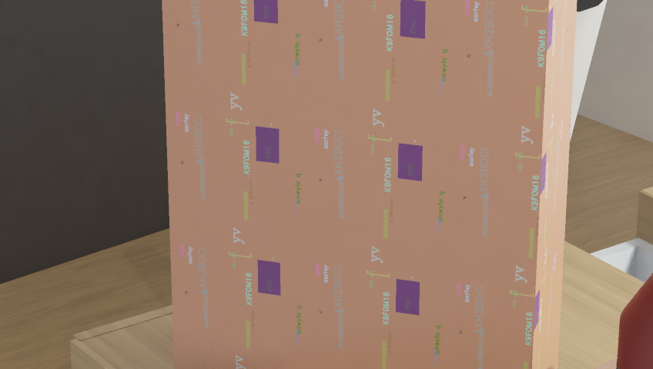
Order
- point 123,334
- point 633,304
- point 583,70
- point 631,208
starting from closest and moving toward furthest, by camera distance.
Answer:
point 633,304 < point 123,334 < point 583,70 < point 631,208

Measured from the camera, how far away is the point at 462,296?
85.5 cm

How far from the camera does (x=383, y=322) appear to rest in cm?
87.1

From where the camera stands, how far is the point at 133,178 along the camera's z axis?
170.89 inches

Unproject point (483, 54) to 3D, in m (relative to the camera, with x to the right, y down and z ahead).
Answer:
(0.064, -0.052, 0.809)

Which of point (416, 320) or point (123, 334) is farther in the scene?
point (123, 334)

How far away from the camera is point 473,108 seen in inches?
32.28

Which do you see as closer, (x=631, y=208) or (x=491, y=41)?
(x=491, y=41)

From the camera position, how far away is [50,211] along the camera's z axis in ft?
13.846

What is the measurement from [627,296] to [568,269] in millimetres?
41

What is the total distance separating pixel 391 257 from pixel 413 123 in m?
0.064

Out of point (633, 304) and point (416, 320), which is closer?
point (633, 304)

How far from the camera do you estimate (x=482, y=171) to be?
82.9 centimetres

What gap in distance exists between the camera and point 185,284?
0.895 m

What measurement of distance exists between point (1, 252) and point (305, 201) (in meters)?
3.379

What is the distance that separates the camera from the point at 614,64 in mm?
4948

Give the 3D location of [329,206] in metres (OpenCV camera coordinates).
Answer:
(0.001, 0.009, 0.858)

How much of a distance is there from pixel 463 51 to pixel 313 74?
66mm

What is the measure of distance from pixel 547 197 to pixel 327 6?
0.406ft

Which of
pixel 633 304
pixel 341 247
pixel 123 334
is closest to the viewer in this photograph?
pixel 633 304

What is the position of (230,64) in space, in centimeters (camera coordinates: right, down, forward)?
(-4.0, -5.1, 84.6)

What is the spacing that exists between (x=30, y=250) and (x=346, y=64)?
11.323 feet

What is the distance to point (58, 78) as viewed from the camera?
4.129 m
